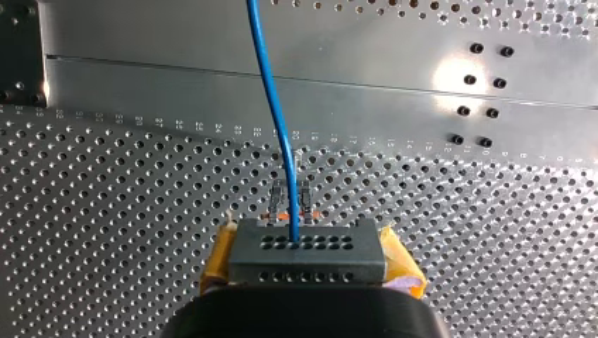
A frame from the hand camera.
Question: In the actual world, the spot at <312, 58> is how far from the spot at <20, 28>?
(a) 277 millimeters (b) 147 millimeters
Answer: (a) 277 millimeters

Question: What's the camera's distance to the spot at <65, 31>?
(a) 644 millimeters (b) 406 millimeters
Answer: (b) 406 millimeters

Question: How far from the spot at <85, 80> is the spot at <322, 68>?
(a) 409 millimeters (b) 1258 millimeters (c) 718 millimeters (d) 234 millimeters
Answer: (d) 234 millimeters

Question: how far away is the spot at <20, 28> from the camera in this shot
(a) 212 millimeters (b) 400 millimeters
Answer: (b) 400 millimeters

